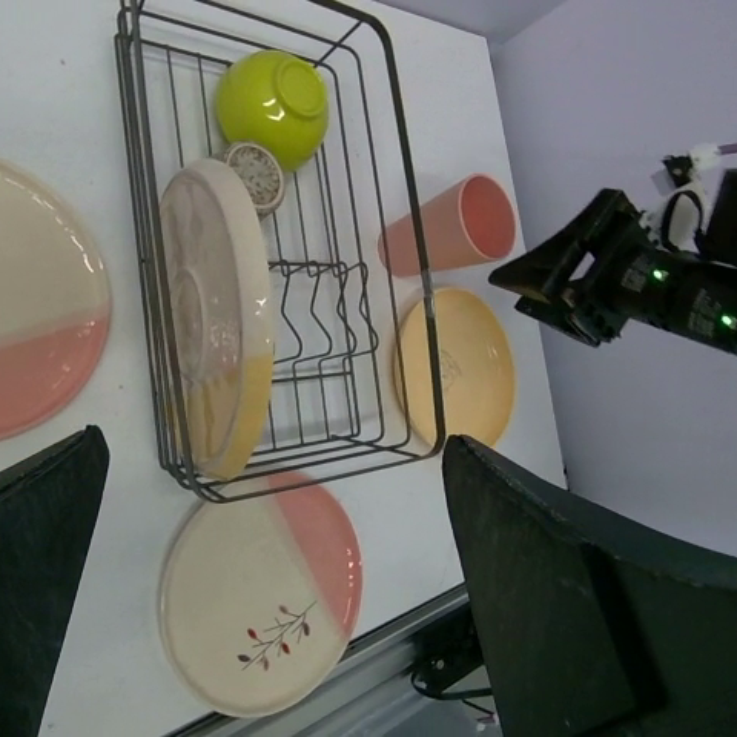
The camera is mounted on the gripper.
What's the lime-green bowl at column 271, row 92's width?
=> The lime-green bowl at column 271, row 92 is approximately 10.3 cm in width.
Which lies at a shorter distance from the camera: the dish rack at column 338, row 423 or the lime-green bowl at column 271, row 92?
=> In this photo, of the dish rack at column 338, row 423 and the lime-green bowl at column 271, row 92, the one closer to the camera is the lime-green bowl.
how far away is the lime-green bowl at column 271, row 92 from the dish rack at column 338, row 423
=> The lime-green bowl at column 271, row 92 lies at a distance from the dish rack at column 338, row 423 of about 31.5 cm.
